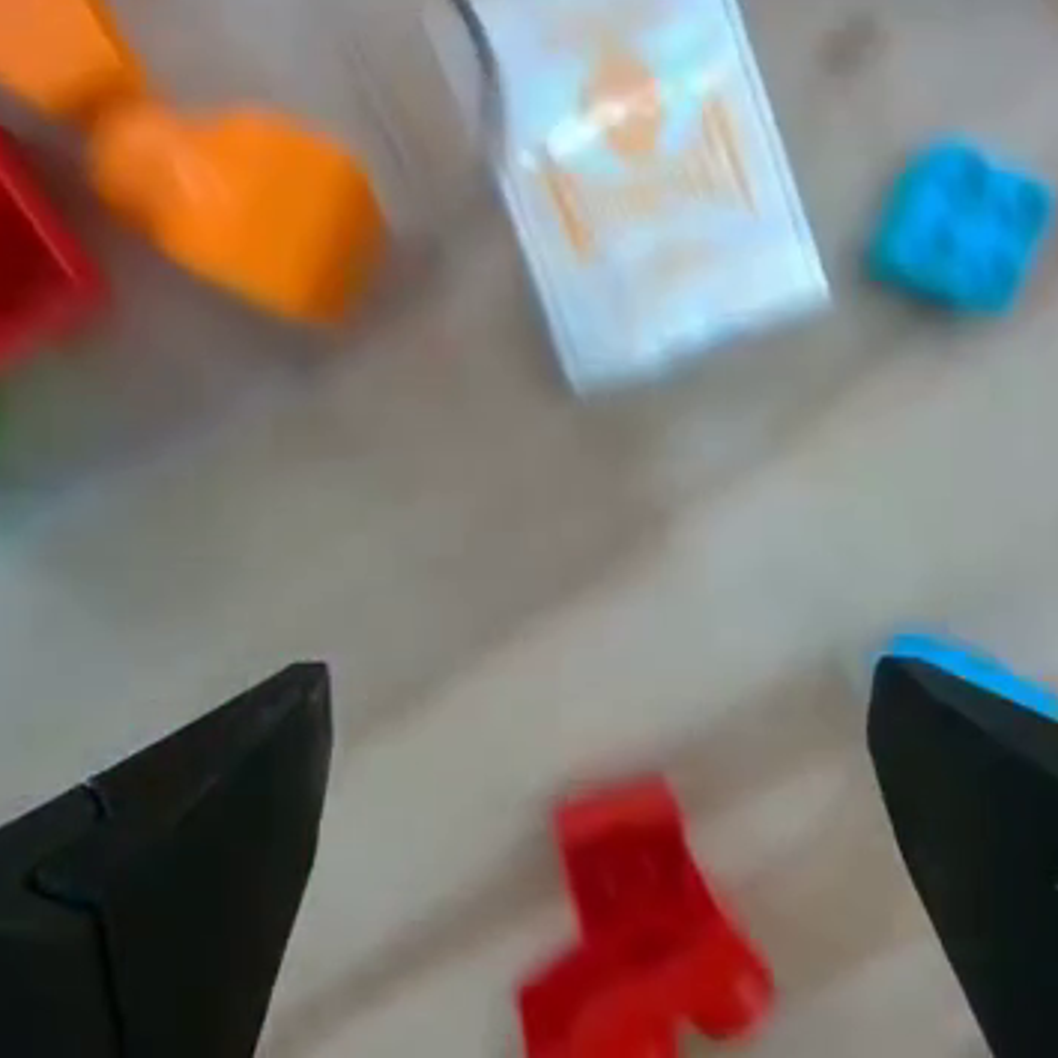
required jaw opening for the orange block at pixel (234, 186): 1.2 inches
